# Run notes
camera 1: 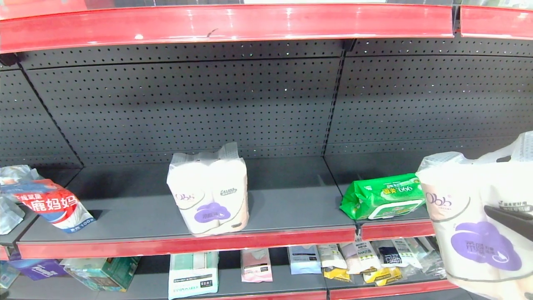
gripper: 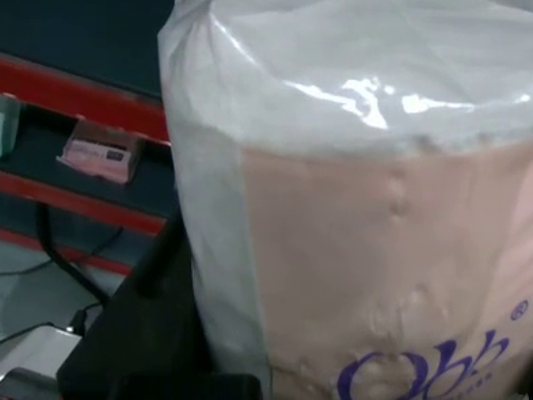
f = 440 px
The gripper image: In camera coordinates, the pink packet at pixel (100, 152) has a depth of 78.5 centimeters.
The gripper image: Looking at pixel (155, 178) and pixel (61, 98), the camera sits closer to pixel (61, 98).
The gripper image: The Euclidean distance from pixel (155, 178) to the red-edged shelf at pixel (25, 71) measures 37.9 centimeters.
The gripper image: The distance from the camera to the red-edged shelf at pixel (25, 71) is 42.8 centimeters.
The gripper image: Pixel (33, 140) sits 82.8 centimeters from the camera.
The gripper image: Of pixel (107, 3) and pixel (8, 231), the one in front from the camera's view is pixel (107, 3).
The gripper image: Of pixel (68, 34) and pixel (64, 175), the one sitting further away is pixel (64, 175).
